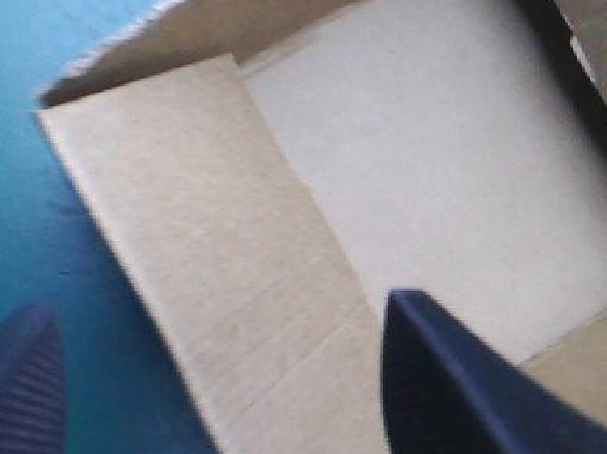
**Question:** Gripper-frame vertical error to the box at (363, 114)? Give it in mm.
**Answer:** Go 36 millimeters down.

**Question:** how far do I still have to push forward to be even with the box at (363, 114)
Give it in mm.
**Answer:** 229 millimeters ahead.

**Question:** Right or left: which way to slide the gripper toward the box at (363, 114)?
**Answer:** Right, no doubt.

